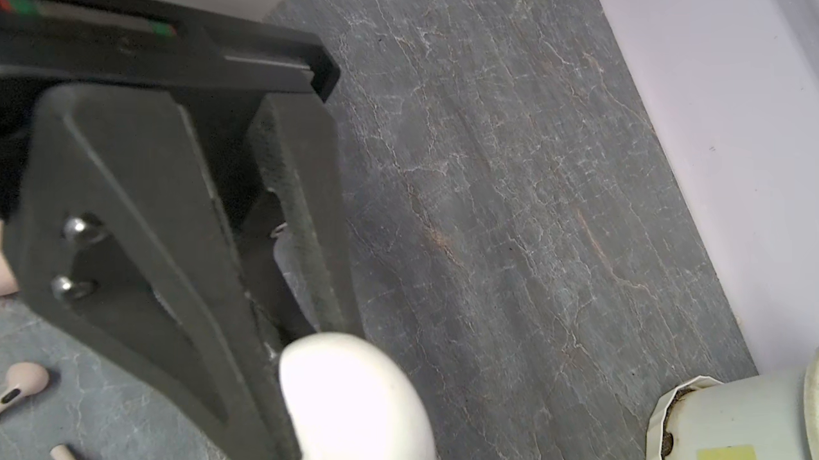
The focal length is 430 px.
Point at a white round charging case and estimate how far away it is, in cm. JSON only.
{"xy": [362, 439], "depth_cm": 8.2}
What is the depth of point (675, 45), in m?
0.577
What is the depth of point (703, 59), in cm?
55.1
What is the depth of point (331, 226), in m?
0.109
